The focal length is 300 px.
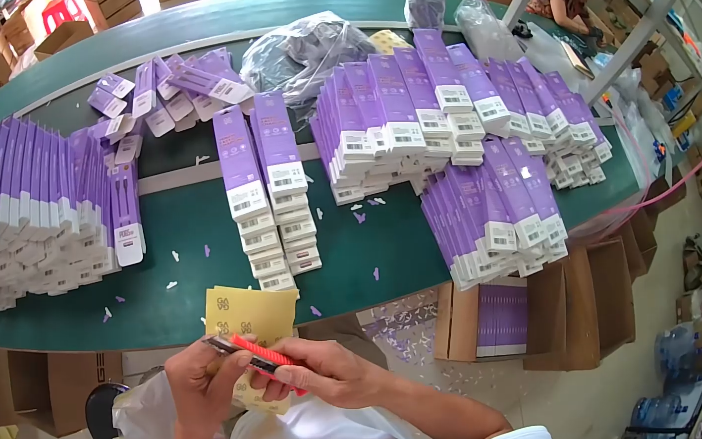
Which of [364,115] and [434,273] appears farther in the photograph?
[434,273]

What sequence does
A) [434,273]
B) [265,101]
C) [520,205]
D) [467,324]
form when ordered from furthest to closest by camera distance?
[467,324], [434,273], [265,101], [520,205]

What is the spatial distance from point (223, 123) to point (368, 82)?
25.9 centimetres

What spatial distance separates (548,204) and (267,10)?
3.017 feet

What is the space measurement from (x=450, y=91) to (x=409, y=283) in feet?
1.08

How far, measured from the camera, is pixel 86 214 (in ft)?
1.18

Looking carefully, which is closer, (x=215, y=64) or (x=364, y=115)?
(x=364, y=115)

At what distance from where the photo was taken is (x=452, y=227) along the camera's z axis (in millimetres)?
506

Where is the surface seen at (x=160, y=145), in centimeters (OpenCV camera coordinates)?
(-39.6, -15.2, 52.9)

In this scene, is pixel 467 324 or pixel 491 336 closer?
pixel 467 324

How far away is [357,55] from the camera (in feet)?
2.09

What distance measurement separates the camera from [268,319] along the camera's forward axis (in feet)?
1.09

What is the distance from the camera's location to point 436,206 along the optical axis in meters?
0.54

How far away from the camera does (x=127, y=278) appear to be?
1.433 feet

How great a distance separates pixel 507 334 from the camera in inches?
45.79

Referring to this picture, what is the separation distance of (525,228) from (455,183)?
0.14 meters

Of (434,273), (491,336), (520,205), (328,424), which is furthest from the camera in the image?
(491,336)

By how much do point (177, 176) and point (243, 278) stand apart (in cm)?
24.3

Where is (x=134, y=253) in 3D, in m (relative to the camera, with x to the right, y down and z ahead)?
(-0.369, 0.064, 0.423)

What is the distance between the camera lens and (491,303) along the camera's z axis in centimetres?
119.4

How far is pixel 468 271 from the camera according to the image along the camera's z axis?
1.562 ft

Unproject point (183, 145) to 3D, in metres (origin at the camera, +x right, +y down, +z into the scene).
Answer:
(-0.343, -0.151, 0.544)

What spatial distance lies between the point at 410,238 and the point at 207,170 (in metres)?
0.41
